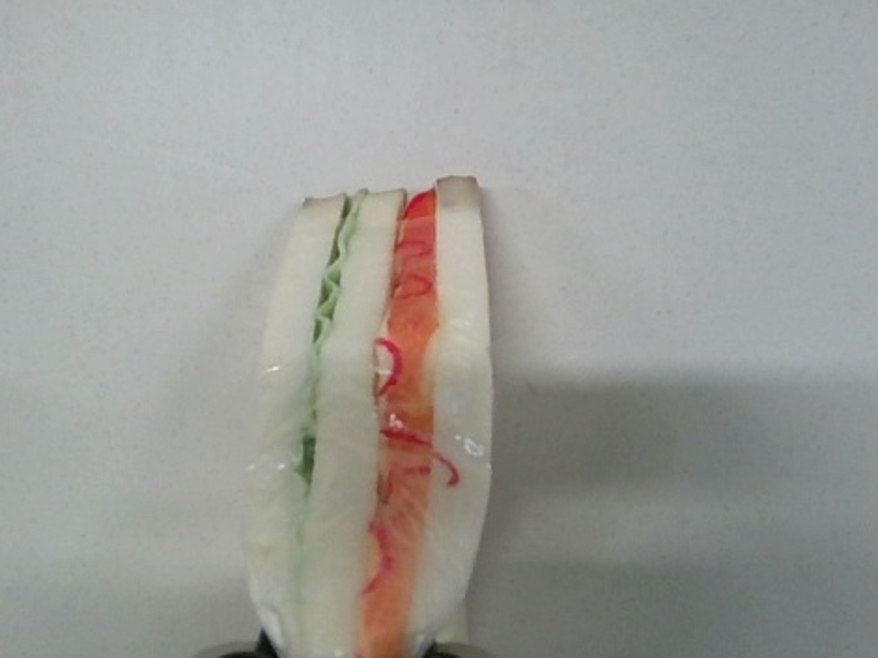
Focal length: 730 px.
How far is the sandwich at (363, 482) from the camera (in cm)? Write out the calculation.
Actual size ≈ 4.4 cm
Opposite edges: (247, 479), (489, 487)
Apparent size = √((489 - 247)² + (487 - 479)²) = 242 px
Distance from the camera = focal length × actual size / apparent size = 730 × 4.4 / 242 = 13.3 cm
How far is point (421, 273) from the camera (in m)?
0.160
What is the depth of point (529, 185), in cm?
19.6
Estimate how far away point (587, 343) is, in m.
0.202
